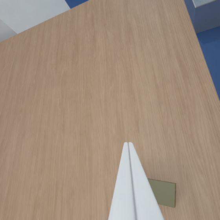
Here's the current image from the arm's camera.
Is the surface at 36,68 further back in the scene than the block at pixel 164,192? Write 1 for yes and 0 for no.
1

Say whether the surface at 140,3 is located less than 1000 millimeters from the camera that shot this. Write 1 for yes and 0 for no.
1

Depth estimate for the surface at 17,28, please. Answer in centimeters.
95.8 centimeters.

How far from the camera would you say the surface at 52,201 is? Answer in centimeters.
43.5 centimeters.

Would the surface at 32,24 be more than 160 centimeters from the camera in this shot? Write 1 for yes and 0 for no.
0

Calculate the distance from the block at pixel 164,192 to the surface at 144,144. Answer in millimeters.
109 millimeters.

